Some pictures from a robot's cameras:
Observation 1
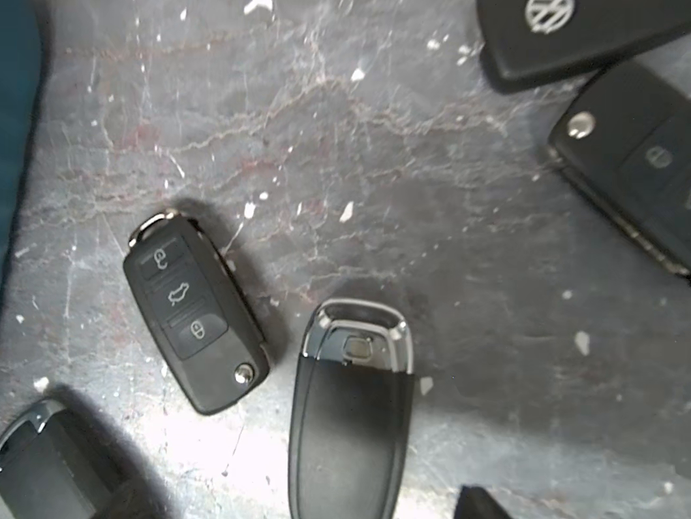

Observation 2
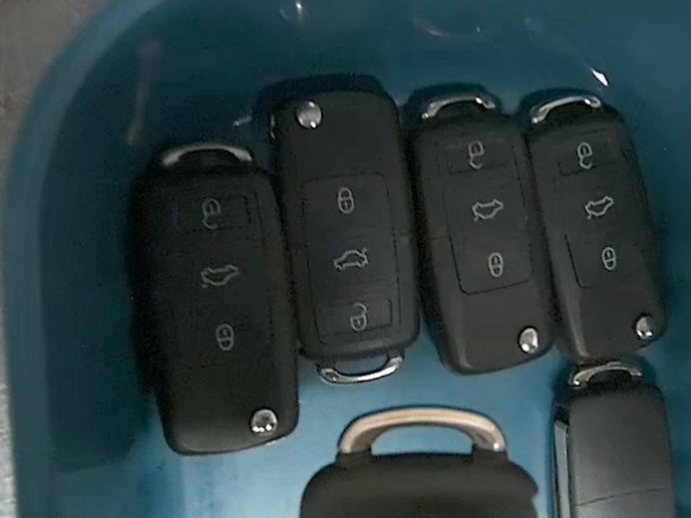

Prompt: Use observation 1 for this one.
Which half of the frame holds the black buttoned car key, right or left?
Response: left

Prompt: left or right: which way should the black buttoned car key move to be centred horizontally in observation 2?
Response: left

